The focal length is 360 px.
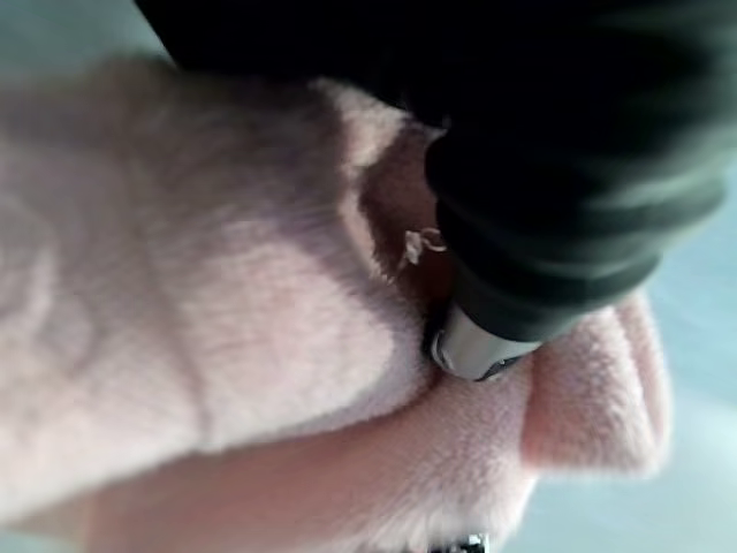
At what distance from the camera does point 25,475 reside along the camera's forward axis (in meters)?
0.086

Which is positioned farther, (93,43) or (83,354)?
(93,43)

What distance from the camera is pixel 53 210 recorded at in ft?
0.340

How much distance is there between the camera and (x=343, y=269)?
8.6cm

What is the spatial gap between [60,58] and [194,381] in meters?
0.148

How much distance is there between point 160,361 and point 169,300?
0.047ft

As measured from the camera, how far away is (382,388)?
9.0 centimetres

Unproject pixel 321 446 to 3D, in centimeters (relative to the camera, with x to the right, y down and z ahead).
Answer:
(-1.5, 4.0, 9.6)

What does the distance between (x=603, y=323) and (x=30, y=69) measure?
8.49 inches

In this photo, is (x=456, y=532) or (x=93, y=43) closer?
(x=456, y=532)

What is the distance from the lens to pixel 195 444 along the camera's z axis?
0.088 m

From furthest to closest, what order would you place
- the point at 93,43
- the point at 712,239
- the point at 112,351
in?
the point at 712,239, the point at 93,43, the point at 112,351

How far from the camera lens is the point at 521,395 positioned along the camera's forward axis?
3.49 inches

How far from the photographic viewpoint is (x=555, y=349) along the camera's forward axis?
0.083 metres

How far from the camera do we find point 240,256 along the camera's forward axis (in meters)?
0.086

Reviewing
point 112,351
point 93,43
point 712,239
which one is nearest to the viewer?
point 112,351

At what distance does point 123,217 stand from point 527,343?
10.7cm

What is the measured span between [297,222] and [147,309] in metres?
0.041

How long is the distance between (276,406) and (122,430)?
35mm

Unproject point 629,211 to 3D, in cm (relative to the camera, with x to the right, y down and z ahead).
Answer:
(3.4, -1.1, 4.8)

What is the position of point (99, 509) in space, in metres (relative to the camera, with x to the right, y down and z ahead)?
(-0.078, 0.060, 0.101)

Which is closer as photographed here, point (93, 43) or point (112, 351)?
point (112, 351)

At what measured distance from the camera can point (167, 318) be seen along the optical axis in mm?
85
